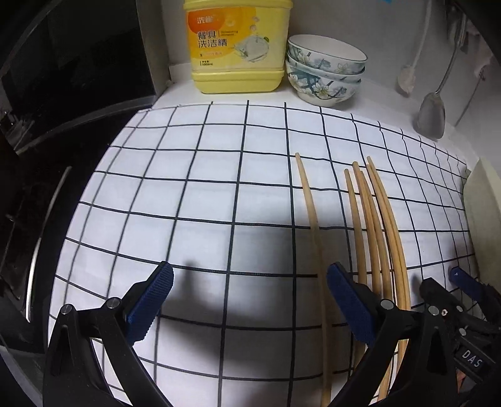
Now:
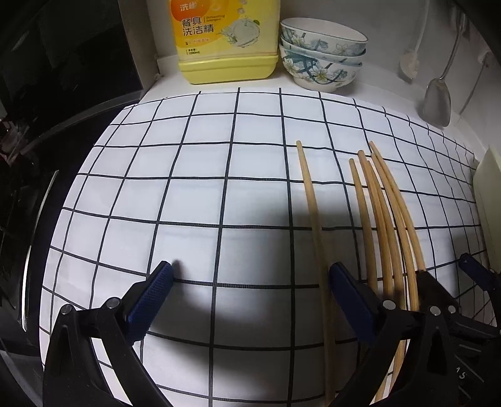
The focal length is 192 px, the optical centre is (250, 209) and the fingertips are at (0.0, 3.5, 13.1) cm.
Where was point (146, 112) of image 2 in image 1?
[161, 118]
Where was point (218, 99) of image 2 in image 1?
[229, 110]
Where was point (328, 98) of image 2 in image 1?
[328, 113]
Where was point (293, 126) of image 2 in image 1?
[296, 138]
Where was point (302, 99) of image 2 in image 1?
[304, 113]
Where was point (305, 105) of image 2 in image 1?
[307, 119]
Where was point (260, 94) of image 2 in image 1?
[267, 107]
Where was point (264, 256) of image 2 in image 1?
[269, 249]
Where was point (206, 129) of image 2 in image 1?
[218, 138]
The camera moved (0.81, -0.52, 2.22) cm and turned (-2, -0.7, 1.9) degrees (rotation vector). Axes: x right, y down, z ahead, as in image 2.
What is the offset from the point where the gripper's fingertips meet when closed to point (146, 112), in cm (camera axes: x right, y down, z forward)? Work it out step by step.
Match in image 1: (161, 118)
Lens distortion: too large to triangulate
Estimated depth ≈ 18.4 cm
Right of the camera ≈ -12.5 cm
Down from the camera ≈ -11.6 cm
Offset = (right, down, depth) - fingertips = (-12.5, -11.6, 18.4) - (0.0, 3.5, 13.1) = (-12.5, -15.1, 5.3) cm
If I closed now, would that point be between the fingertips? no
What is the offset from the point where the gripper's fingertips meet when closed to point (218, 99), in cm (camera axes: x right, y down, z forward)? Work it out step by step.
Match in image 1: (229, 110)
Lens distortion: too large to triangulate
Estimated depth ≈ 18.4 cm
Right of the camera ≈ -3.5 cm
Down from the camera ≈ -12.1 cm
Offset = (right, down, depth) - fingertips = (-3.5, -12.1, 18.4) - (0.0, 3.5, 13.1) = (-3.5, -15.6, 5.3) cm
If I closed now, would that point be between the fingertips? no
